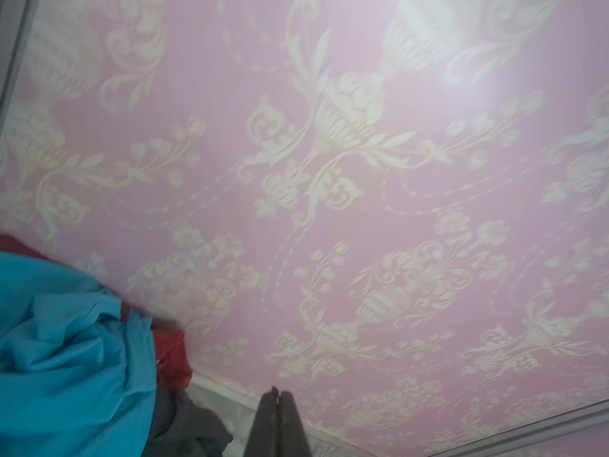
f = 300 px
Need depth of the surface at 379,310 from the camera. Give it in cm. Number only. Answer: 54.3
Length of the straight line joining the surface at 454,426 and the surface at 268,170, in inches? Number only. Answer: 31.8
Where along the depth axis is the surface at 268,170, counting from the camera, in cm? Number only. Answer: 39.0
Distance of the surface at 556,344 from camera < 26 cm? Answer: nope
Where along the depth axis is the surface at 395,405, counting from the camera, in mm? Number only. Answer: 727
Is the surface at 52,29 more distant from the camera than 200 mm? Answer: yep
